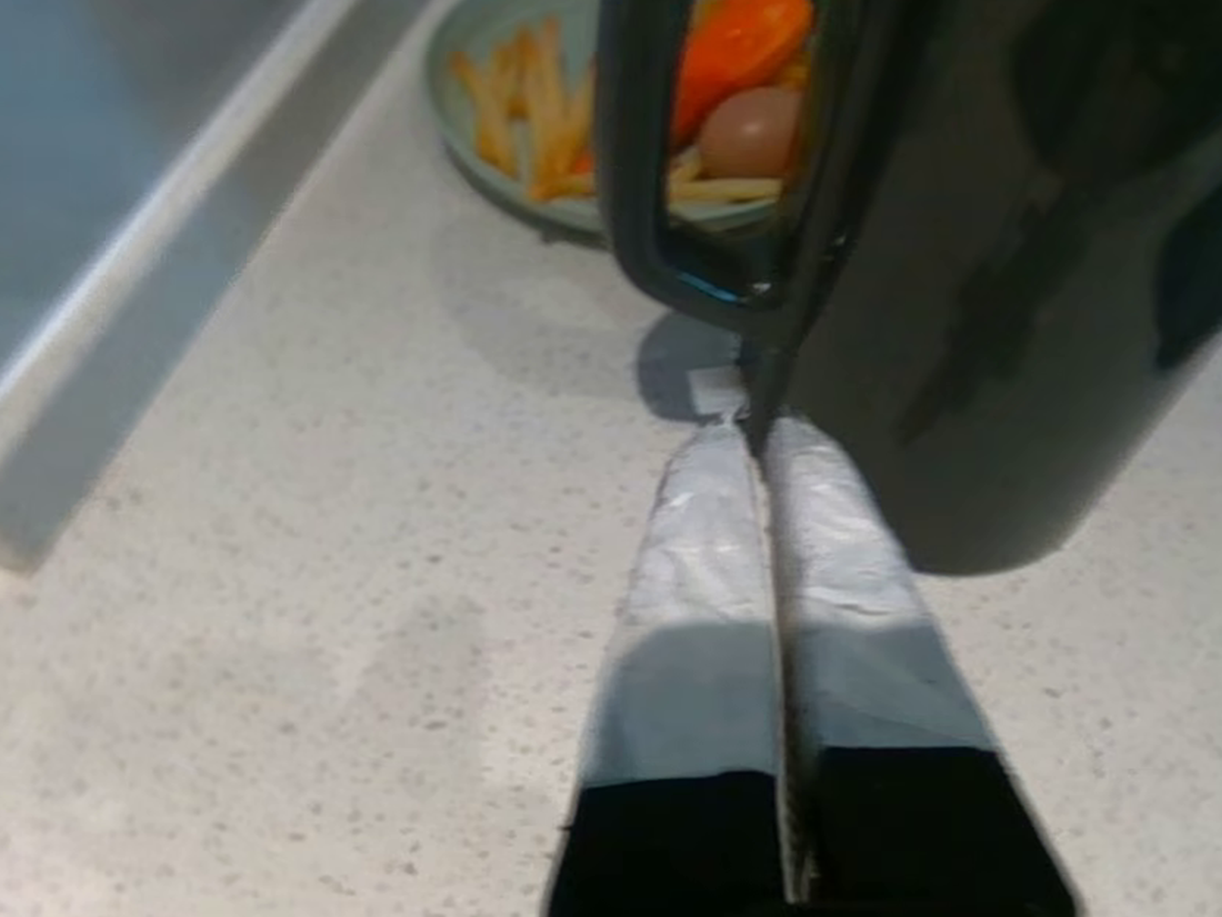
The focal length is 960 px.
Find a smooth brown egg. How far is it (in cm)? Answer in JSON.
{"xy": [745, 143], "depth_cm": 39.9}
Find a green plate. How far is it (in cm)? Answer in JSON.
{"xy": [489, 21], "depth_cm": 45.8}
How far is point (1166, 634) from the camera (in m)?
0.327
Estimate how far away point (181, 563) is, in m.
0.313
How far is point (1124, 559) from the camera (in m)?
0.343
